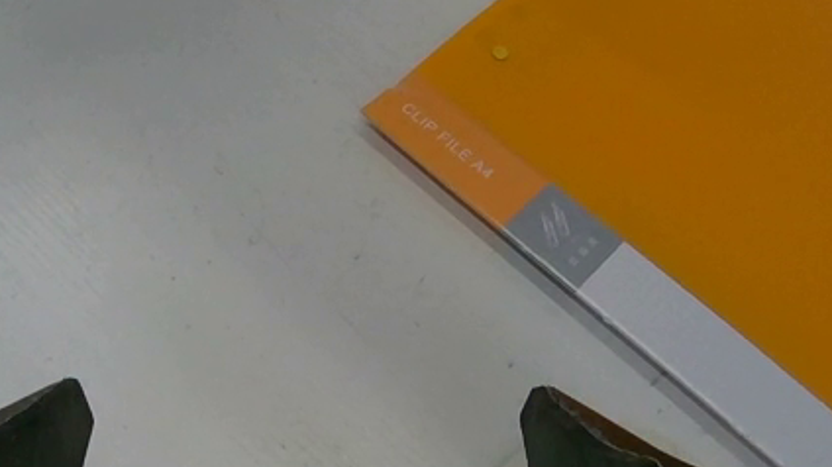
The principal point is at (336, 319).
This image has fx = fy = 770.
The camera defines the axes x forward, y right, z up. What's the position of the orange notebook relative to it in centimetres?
(35.9, 19.0, 8.4)
